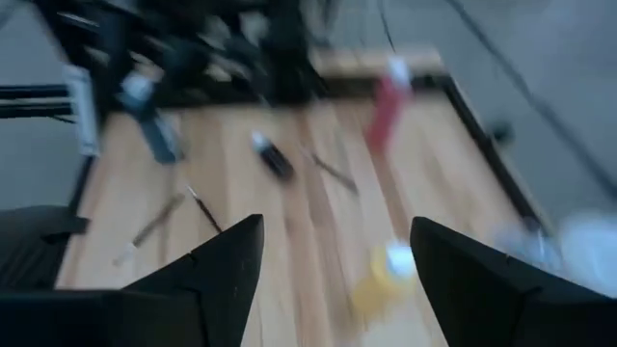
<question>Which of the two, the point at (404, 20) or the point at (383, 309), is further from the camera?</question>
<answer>point at (404, 20)</answer>
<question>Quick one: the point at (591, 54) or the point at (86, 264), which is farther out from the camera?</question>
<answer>point at (591, 54)</answer>
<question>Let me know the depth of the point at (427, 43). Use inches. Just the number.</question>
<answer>95.2</answer>
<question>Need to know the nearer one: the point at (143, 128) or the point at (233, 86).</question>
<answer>point at (143, 128)</answer>
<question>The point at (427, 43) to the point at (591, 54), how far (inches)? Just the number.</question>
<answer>52.6</answer>
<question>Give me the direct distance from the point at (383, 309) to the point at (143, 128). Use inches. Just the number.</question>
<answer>17.5</answer>
